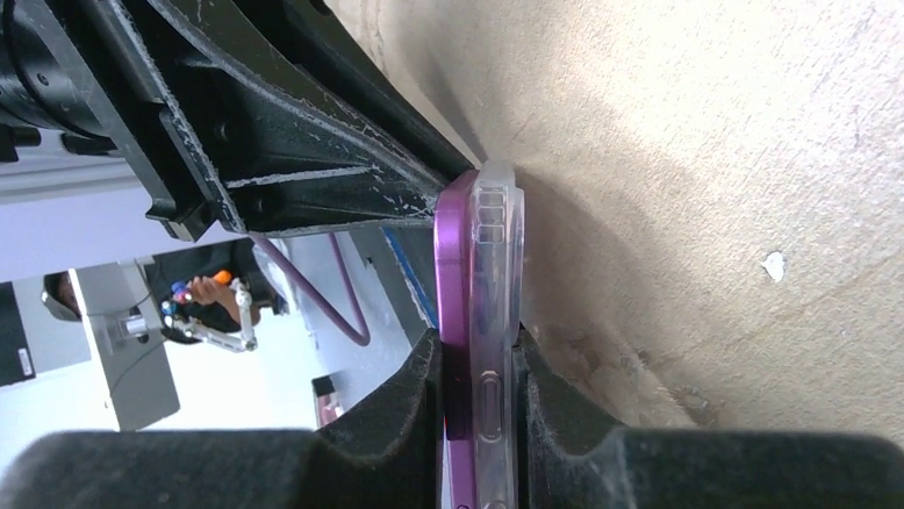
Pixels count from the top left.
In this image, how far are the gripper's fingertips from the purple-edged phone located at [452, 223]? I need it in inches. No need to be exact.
2
